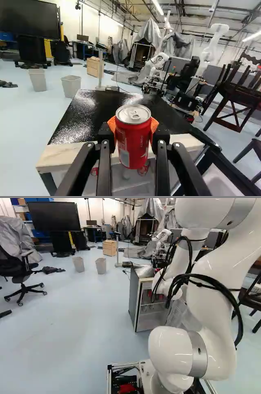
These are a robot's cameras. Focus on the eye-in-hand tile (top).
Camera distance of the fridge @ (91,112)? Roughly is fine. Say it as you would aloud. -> Three hundred fifty-four millimetres.
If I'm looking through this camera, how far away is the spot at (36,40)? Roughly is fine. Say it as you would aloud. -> Two thousand seven hundred fifty-two millimetres.
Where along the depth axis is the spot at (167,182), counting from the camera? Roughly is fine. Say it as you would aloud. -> Eighty-four millimetres.
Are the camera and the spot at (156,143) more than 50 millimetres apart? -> Yes.
